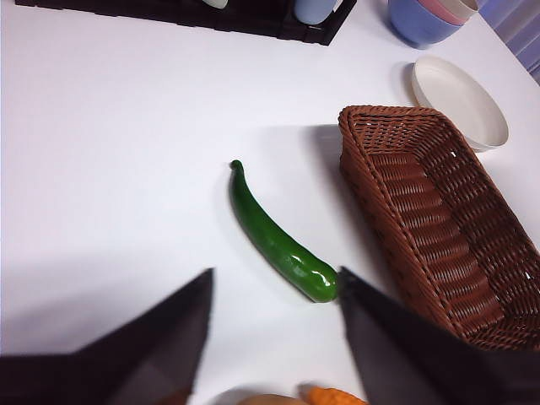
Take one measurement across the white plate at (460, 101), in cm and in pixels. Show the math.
Physical size: about 19.9 cm
Opposite edges: (413, 65), (506, 140)
Size in the image = sqrt((506 - 413)^2 + (140 - 65)^2) = 119 px
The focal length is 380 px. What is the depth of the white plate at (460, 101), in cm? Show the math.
Depth = focal length * physical size / size in the image = 380 * 19.9 / 119 = 63.5 cm
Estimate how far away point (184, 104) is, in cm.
41.0
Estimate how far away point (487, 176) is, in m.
0.440
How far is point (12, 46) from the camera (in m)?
0.354
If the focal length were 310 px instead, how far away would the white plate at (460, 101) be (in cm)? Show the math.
Depth = focal length * physical size / size in the image = 310 * 19.9 / 119 = 51.8 cm
